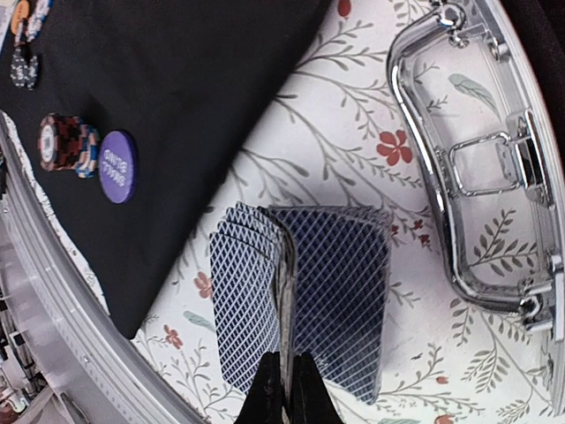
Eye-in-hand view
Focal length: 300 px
[request] Relative to the camera, is the flowered counter at x=353, y=132 farther off than the black mat at x=177, y=79? Answer yes or no.
[reply] no
[request] how far away is point x=157, y=321 from the camera in this shot
I need it in inches.
[reply] 7.6 in
[request] Tell me whether point x=390, y=16 is closer to the camera than the purple button at x=116, y=165. Answer yes or no.
[reply] yes
[request] Which is at a greater distance from the camera, point x=170, y=122 or point x=332, y=306?
[reply] point x=170, y=122
[request] In terms of depth, which comes first from the camera: point x=38, y=68 or point x=273, y=151?
[reply] point x=273, y=151
[request] what is distance of point x=240, y=83 to the camera
I need it in inches.
[reply] 4.7 in
